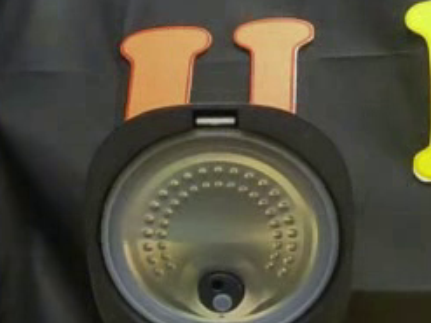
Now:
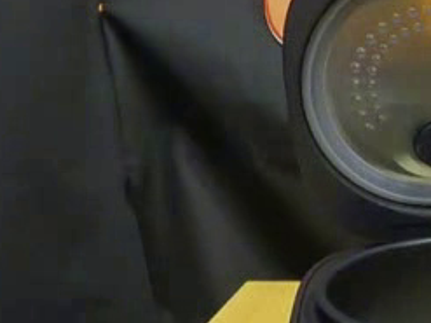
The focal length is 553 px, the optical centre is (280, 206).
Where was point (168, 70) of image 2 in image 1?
[29, 173]
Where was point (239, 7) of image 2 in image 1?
[102, 124]
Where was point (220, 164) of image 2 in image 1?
[67, 267]
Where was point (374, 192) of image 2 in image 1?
out of view
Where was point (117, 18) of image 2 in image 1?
out of view
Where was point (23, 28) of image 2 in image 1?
out of view
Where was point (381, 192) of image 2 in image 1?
out of view
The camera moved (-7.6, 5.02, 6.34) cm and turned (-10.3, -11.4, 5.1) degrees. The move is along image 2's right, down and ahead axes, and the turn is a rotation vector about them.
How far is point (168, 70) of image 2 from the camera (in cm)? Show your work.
Same point in image 1: (29, 173)
Lens distortion: too large to triangulate
Depth ≈ 82.3 cm
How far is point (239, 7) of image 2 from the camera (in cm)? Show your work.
Same point in image 1: (102, 124)
Lens distortion: too large to triangulate
Depth ≈ 78.4 cm
